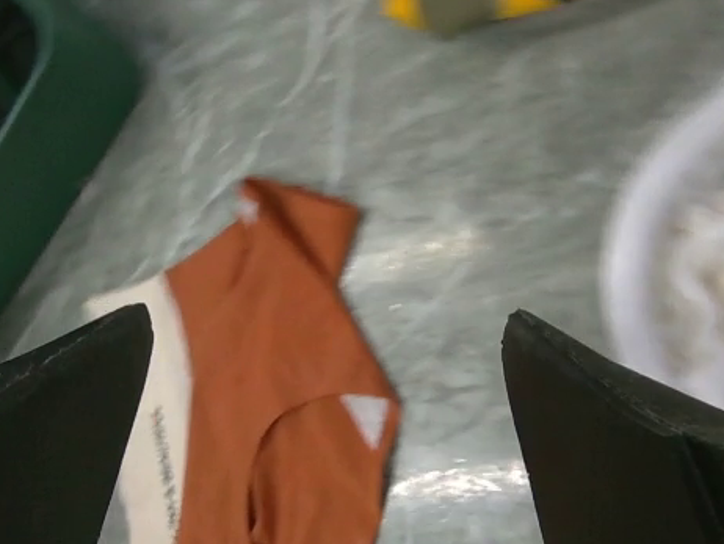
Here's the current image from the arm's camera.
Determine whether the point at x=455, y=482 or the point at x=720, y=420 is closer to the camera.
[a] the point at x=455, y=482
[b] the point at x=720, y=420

[b] the point at x=720, y=420

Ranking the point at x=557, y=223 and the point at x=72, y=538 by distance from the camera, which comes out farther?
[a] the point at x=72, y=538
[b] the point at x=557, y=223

[b] the point at x=557, y=223

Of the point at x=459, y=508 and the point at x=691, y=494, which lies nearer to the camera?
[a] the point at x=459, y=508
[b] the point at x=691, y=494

[b] the point at x=691, y=494

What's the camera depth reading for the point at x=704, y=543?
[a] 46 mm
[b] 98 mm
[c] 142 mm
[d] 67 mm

[d] 67 mm

